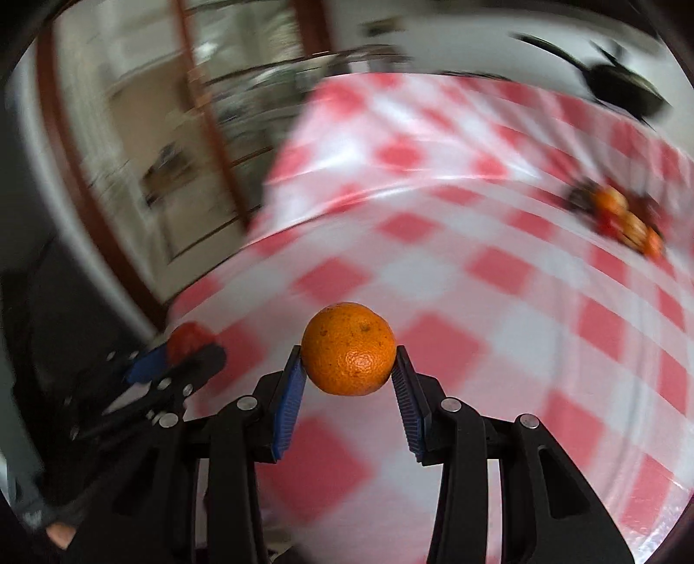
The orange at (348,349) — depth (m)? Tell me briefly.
The camera sees the orange at (348,349) at a depth of 0.102 m.
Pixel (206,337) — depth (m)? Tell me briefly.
The camera sees pixel (206,337) at a depth of 0.150 m.
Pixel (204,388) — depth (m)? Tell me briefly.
The camera sees pixel (204,388) at a depth of 0.176 m.
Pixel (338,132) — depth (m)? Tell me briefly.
The camera sees pixel (338,132) at a depth of 0.301 m.
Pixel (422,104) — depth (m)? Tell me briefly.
The camera sees pixel (422,104) at a depth of 0.326 m.
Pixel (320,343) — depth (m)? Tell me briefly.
The camera sees pixel (320,343) at a depth of 0.105 m.
